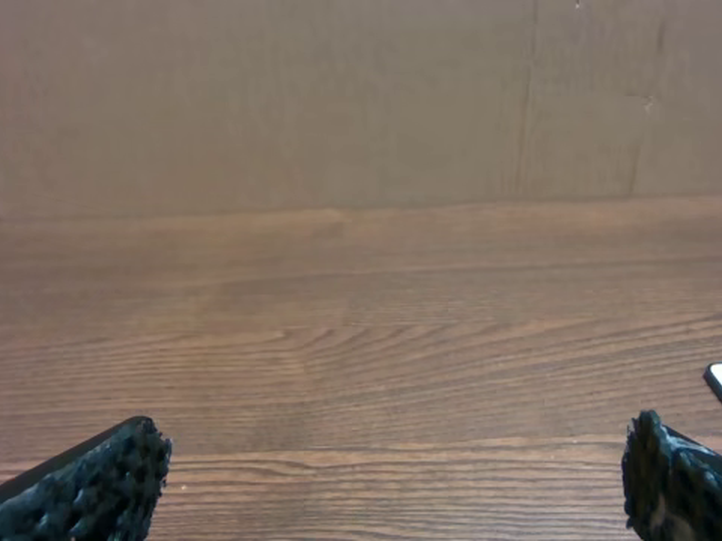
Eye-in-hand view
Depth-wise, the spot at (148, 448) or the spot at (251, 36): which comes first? The spot at (148, 448)
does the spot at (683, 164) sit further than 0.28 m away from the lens Yep
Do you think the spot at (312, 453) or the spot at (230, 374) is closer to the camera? The spot at (312, 453)
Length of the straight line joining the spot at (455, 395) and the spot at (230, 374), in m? 0.164 m
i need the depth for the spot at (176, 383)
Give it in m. 0.364 m
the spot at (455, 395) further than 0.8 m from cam Nope
